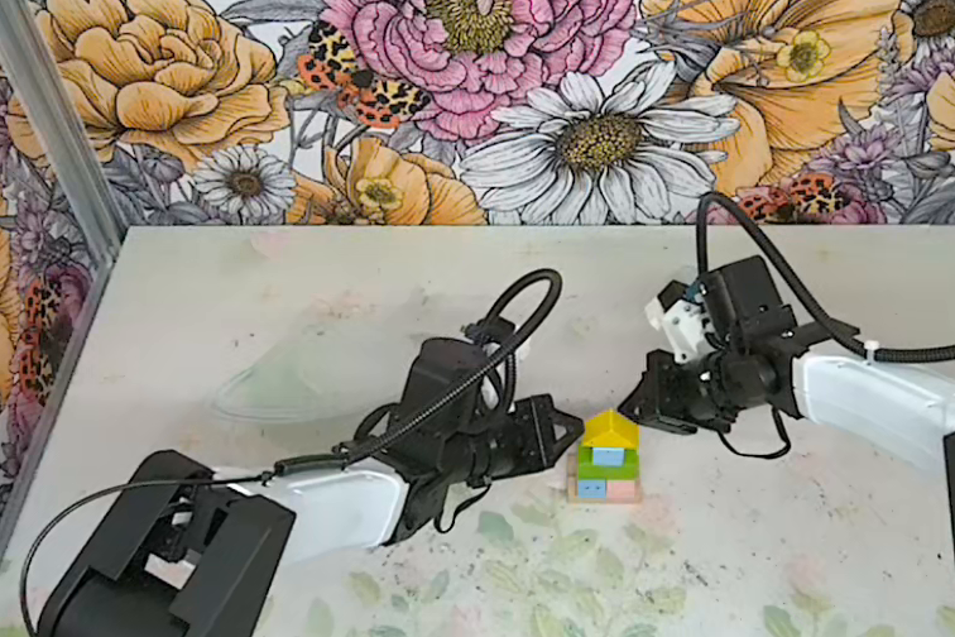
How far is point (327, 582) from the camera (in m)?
0.930
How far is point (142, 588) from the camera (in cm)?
51.0
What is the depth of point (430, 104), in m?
1.118
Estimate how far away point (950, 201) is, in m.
1.255
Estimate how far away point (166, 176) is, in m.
1.193
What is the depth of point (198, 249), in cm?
122.0
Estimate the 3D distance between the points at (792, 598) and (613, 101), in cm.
57.8
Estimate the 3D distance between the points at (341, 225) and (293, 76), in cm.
23.3
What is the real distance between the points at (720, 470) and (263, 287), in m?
0.584
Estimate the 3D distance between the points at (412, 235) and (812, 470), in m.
0.581
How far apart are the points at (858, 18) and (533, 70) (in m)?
0.357
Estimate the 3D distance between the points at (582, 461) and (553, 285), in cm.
25.3
